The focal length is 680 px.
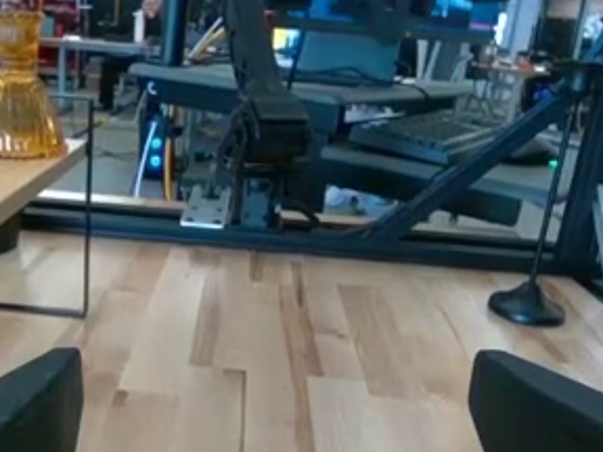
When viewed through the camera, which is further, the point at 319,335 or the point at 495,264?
the point at 495,264

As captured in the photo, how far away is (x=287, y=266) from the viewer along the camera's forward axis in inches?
26.11

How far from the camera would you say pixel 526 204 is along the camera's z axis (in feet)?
2.860

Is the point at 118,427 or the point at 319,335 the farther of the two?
the point at 319,335

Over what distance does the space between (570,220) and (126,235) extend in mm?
470

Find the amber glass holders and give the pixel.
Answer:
(13, 86)

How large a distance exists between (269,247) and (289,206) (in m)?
0.075

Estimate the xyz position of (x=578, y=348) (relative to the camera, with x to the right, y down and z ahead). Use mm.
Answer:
(230, 104, 593)

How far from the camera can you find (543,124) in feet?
2.347

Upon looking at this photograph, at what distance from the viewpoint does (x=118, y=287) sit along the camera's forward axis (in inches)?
22.30

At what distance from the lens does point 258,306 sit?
1.883ft

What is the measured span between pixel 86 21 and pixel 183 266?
10.255 feet

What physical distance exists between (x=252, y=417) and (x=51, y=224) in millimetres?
363

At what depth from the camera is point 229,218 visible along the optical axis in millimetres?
732

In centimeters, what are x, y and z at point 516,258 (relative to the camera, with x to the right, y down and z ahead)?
(22.9, 3.6, 76.6)

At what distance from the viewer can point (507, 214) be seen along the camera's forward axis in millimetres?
871

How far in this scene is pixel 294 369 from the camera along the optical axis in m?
0.488

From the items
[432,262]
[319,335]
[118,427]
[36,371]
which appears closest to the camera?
[36,371]
